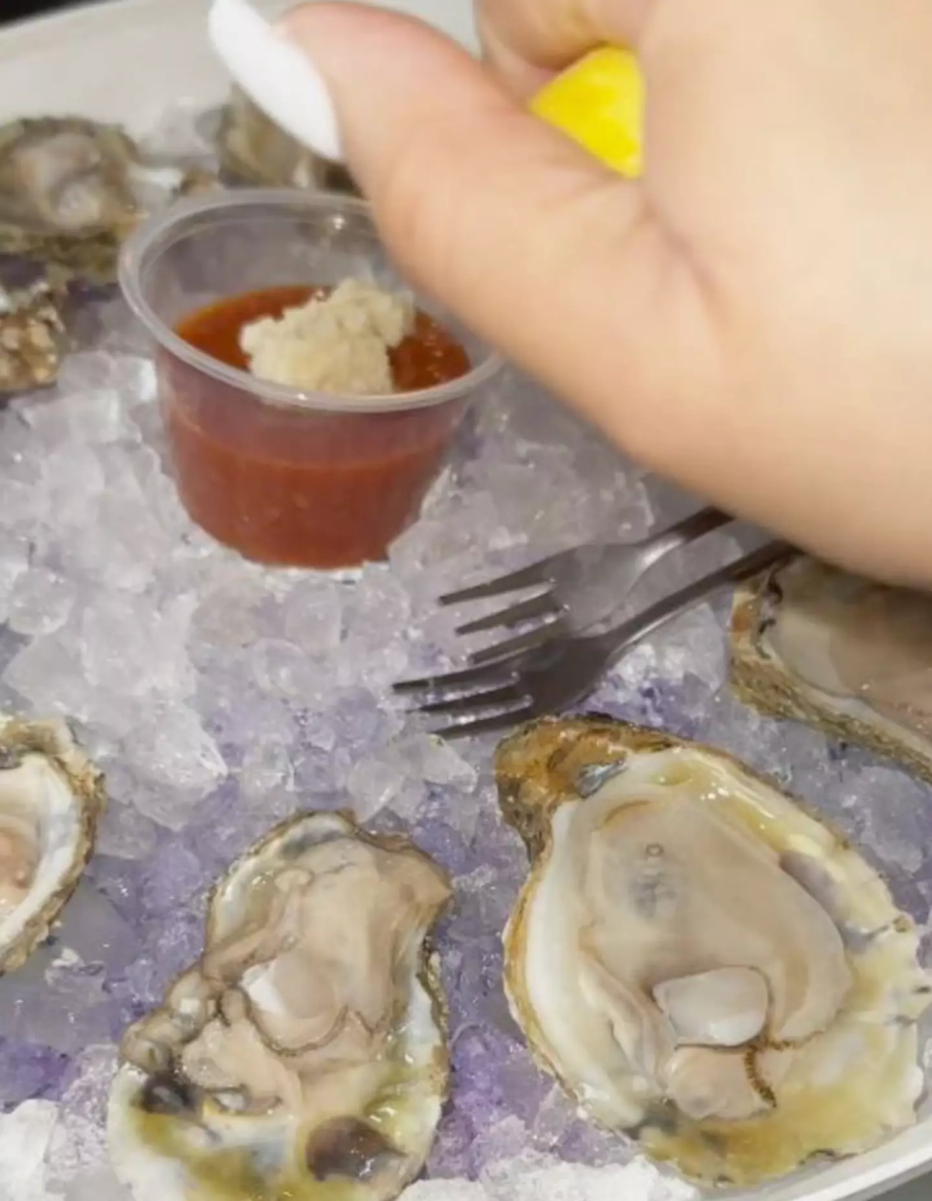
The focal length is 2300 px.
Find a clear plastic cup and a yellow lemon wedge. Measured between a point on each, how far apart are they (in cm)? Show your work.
Clear plastic cup: pixel (283, 431), depth ≈ 36.6 cm
Yellow lemon wedge: pixel (599, 107), depth ≈ 28.8 cm
Offset across the image ≈ 5.8 cm
Depth offset = 36.6 − 28.8 = 7.8 cm
Straight-line distance = √(offset across the image² + depth offset²) = √(5.8² + 7.8²) = 9.7 cm
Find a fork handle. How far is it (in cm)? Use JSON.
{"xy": [693, 597], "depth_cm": 37.7}
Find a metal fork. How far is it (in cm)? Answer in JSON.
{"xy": [565, 661], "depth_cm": 36.8}
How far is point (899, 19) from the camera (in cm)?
26.0
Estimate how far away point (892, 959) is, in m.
0.333
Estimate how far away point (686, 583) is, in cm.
38.7
